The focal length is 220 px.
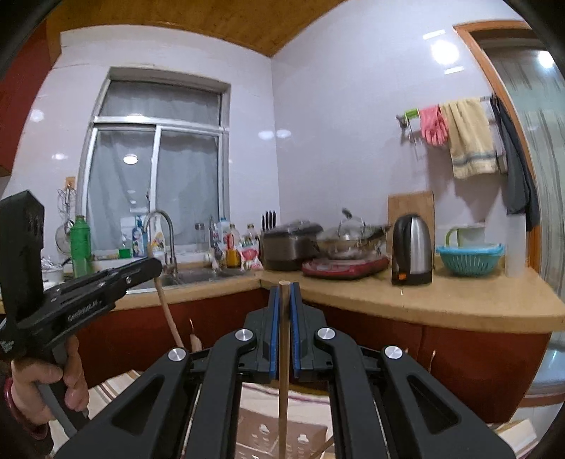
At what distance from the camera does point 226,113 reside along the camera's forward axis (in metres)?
1.54

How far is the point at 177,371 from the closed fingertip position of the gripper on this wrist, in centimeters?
8.4

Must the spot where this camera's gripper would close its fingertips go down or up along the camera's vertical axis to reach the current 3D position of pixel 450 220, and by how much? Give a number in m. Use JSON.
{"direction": "up", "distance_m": 0.116}

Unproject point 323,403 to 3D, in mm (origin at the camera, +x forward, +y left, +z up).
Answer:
(389, -92, -380)

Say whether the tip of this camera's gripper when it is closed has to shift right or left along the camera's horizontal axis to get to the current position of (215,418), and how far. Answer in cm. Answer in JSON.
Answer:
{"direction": "left", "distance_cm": 1.8}

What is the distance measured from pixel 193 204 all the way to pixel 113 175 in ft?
2.26

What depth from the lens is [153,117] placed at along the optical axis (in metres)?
1.20

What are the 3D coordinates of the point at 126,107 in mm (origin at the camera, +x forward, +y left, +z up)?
(1155, 1270, 1056)

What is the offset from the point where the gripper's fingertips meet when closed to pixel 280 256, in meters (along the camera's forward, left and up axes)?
(0.927, 0.016, -0.050)

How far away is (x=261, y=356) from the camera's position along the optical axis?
0.07 m

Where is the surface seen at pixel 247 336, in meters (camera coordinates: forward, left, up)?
(0.075, 0.014, -0.037)

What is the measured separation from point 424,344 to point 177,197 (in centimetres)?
163.5

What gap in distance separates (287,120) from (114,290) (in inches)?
72.71

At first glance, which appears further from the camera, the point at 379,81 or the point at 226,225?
the point at 226,225

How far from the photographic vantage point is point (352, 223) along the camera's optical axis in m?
0.81

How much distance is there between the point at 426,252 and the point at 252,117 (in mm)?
1669

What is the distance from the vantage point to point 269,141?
1.74 m

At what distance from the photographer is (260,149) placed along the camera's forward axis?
5.516ft

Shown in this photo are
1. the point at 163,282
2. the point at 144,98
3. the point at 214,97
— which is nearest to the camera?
the point at 163,282

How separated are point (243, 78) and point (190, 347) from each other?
209.0 centimetres

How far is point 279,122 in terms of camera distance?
5.646 feet

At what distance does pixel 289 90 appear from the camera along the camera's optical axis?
1589mm

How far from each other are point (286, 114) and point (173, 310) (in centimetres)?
168.6

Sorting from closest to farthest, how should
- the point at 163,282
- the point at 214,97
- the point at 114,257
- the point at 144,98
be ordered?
the point at 163,282
the point at 114,257
the point at 144,98
the point at 214,97

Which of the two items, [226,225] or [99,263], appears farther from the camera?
[226,225]

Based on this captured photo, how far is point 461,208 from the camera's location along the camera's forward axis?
0.72m
